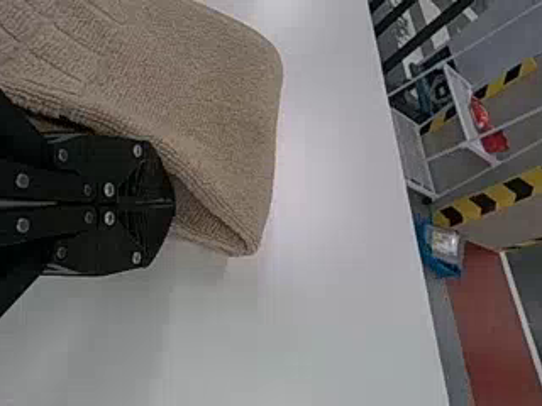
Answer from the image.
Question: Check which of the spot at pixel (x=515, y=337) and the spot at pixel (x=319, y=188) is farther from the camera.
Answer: the spot at pixel (x=515, y=337)

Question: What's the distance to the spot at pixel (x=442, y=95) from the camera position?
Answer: 2280 mm

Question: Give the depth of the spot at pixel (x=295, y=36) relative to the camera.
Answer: 421 mm

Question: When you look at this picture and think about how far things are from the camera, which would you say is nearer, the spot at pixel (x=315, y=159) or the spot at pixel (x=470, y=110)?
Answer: the spot at pixel (x=315, y=159)

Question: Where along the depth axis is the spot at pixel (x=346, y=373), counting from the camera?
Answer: 267 mm

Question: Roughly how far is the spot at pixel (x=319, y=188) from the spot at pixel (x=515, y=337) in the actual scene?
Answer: 2547 mm

